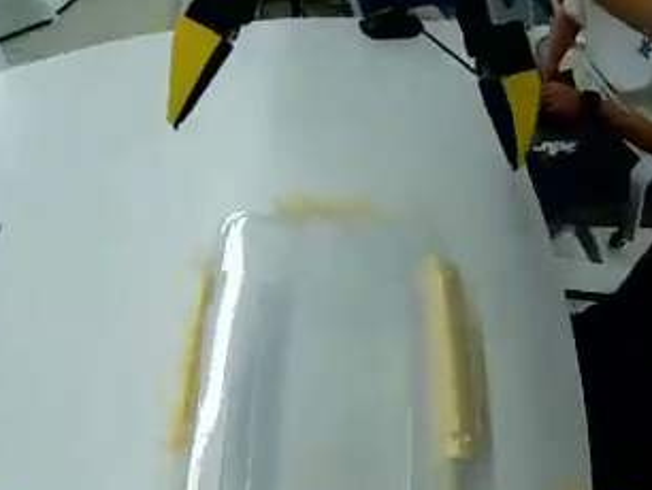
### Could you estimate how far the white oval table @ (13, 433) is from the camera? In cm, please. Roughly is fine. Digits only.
27

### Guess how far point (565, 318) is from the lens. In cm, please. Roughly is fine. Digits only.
32

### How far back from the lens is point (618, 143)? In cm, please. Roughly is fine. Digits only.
80

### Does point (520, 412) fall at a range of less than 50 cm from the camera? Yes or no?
Yes.

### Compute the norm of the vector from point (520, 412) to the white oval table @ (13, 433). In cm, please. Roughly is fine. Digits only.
38

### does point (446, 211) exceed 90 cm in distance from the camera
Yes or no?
No.

